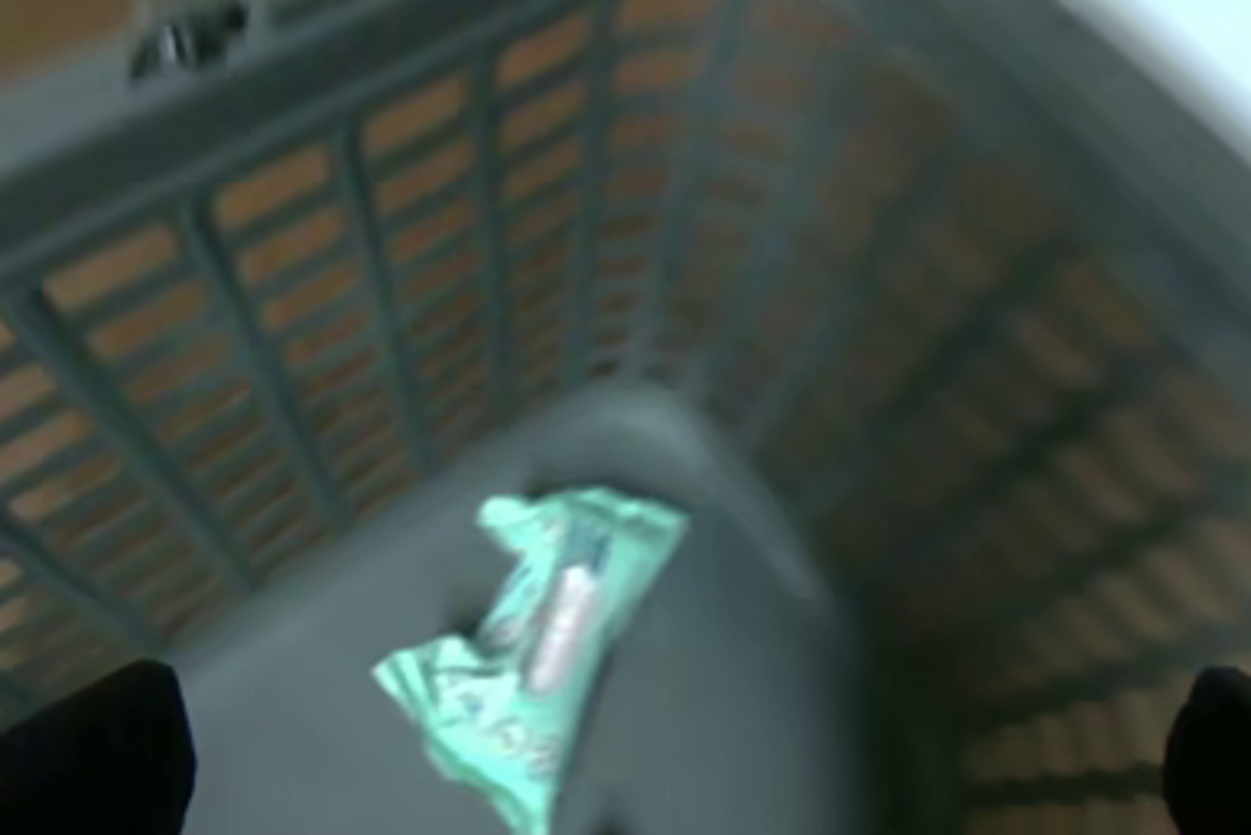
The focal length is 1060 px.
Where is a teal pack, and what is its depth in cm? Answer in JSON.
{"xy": [489, 690], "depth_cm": 35.4}
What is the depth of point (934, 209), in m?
0.27
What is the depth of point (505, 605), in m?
0.39
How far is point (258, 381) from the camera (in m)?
0.28
